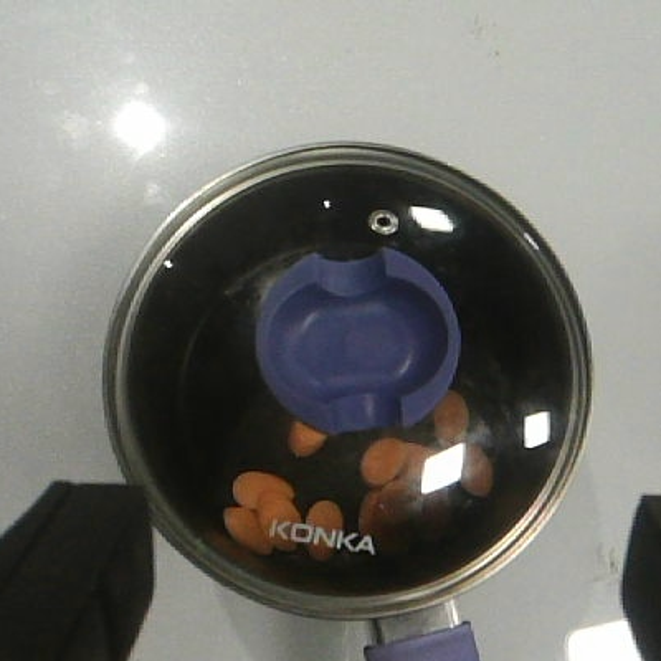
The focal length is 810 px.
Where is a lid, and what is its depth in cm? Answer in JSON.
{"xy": [351, 367], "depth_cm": 24.5}
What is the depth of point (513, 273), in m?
0.300
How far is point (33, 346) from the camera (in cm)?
36.9
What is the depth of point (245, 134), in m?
0.394
